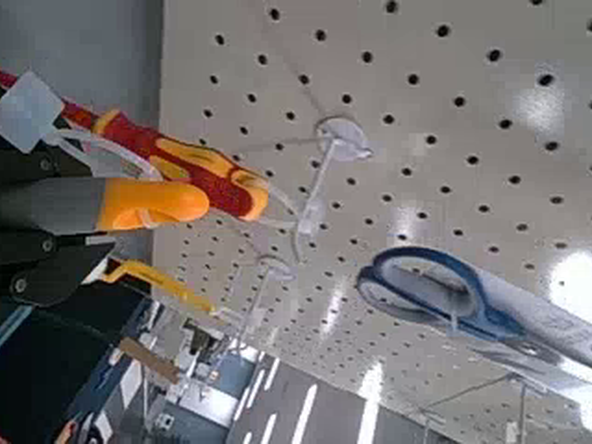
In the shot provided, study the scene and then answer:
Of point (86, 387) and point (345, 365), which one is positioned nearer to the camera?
point (345, 365)

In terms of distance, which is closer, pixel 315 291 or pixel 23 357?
pixel 315 291

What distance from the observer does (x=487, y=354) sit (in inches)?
10.01

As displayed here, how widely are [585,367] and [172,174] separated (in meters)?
0.245

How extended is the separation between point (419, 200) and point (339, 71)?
0.108 metres

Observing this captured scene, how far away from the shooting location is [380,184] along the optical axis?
28.7 cm

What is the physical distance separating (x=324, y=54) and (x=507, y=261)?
201 millimetres

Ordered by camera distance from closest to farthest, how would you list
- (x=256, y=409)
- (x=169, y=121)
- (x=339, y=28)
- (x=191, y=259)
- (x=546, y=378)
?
(x=339, y=28) < (x=546, y=378) < (x=169, y=121) < (x=191, y=259) < (x=256, y=409)

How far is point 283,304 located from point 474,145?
10.88 inches

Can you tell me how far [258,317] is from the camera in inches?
19.57

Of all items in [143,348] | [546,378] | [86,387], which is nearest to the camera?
[546,378]

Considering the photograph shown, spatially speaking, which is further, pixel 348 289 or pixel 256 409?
pixel 256 409

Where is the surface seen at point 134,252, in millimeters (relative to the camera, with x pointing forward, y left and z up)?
(545, 224, -42)

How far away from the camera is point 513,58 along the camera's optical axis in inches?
8.08

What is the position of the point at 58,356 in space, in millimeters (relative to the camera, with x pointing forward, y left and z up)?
(1461, 897, -508)

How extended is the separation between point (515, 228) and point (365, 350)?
0.815 ft

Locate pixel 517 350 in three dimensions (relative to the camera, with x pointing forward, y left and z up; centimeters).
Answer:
(23.2, -12.6, -7.4)

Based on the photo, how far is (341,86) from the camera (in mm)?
245

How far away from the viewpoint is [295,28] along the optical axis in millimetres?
229

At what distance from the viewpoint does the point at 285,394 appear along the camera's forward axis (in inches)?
178.30

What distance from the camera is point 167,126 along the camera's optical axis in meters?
0.314

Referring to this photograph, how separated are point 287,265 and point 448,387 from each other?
250mm

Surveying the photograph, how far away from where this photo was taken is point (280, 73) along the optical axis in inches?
9.86
